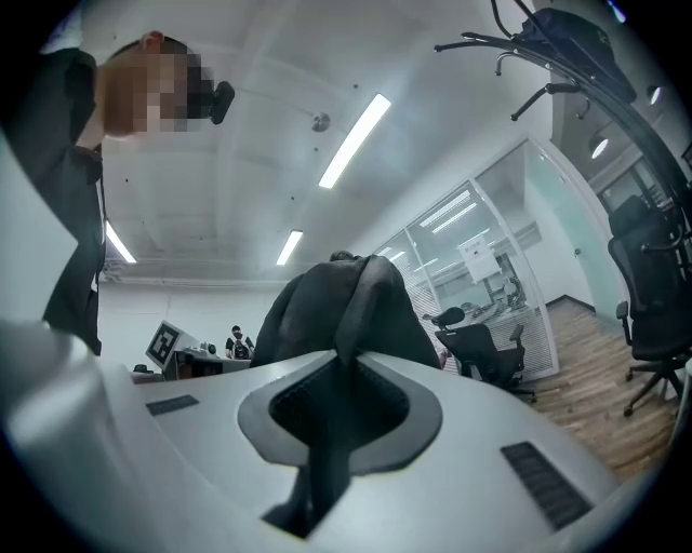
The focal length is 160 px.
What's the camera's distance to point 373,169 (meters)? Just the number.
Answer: 2.24
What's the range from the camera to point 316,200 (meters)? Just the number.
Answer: 2.93
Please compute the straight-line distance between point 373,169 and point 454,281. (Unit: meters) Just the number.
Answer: 1.97
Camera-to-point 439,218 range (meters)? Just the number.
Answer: 1.95
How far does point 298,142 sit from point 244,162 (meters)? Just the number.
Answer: 0.91
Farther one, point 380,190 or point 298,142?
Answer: point 380,190
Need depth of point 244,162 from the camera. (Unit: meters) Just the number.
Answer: 2.01
